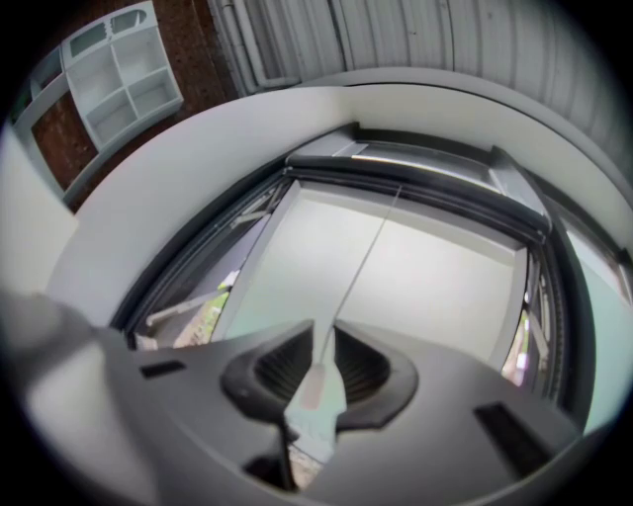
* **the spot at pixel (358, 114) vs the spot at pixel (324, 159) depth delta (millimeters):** 370
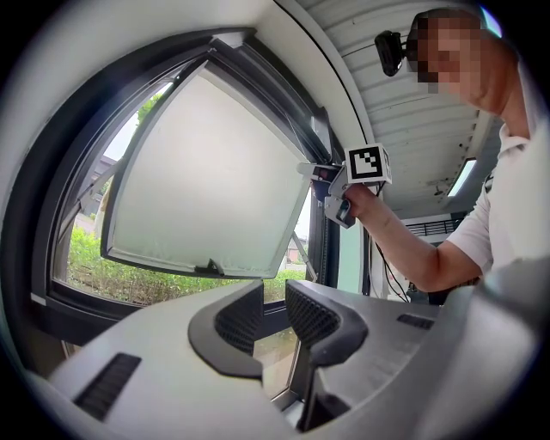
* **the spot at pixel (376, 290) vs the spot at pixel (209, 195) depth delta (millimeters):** 1559
